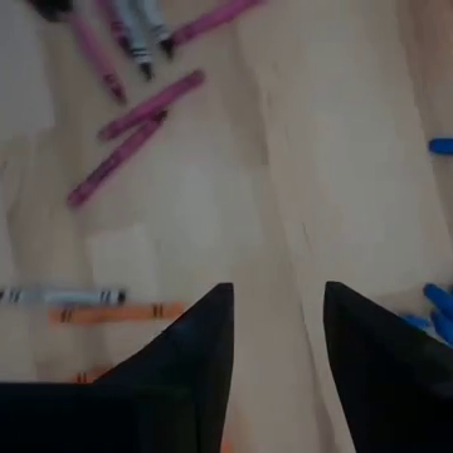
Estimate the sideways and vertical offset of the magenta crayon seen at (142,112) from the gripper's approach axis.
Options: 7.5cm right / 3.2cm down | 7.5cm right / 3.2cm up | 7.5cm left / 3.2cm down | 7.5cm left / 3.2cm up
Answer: 7.5cm left / 3.2cm up
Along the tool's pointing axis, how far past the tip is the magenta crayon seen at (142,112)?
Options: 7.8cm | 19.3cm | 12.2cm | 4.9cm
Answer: 19.3cm
